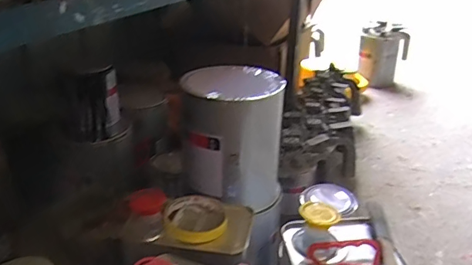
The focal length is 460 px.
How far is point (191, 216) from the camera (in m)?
0.609
